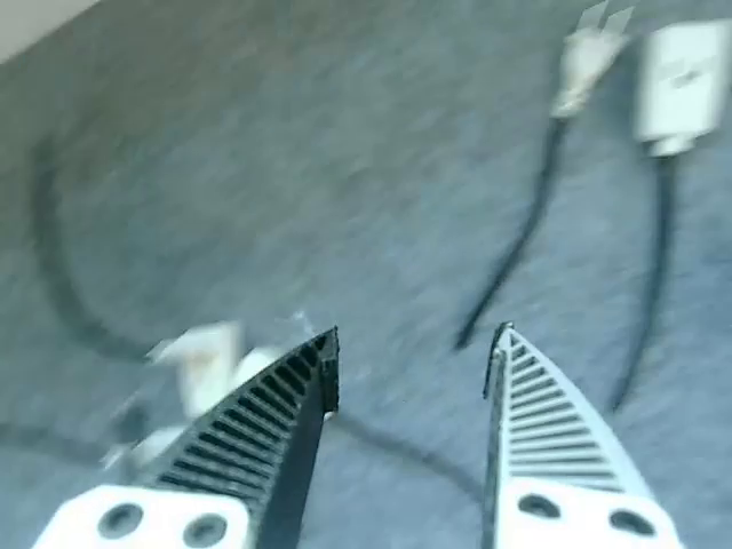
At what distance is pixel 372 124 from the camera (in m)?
0.30

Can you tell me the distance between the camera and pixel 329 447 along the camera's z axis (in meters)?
0.30

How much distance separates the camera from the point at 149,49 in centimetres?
34.3

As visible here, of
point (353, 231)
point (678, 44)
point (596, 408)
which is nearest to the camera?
point (678, 44)

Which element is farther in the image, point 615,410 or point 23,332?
point 23,332

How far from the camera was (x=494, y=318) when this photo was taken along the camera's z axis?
10.75 inches

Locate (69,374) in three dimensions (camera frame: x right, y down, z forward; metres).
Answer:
(-0.202, 0.067, 0.354)

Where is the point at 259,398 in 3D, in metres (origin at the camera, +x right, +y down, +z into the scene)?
(-0.022, 0.025, 0.106)

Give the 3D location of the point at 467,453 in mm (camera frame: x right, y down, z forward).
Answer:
(54, 94, 275)

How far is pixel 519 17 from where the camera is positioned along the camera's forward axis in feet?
0.90

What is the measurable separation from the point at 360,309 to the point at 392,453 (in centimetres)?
8.2

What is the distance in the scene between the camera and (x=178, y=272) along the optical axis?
0.33 metres

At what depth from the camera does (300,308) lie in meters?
0.31

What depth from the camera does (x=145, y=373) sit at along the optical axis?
1.106 feet

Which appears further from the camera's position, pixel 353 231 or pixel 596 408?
pixel 353 231

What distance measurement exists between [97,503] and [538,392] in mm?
78

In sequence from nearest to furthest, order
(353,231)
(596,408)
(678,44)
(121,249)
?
(678,44) → (596,408) → (353,231) → (121,249)

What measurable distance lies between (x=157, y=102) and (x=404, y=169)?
174 mm

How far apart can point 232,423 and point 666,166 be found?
9.57 inches

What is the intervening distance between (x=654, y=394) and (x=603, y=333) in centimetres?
3.6

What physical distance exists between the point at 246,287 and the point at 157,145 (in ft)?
0.37

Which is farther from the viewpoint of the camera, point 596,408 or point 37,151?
point 37,151

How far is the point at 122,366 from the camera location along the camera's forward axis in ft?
1.12
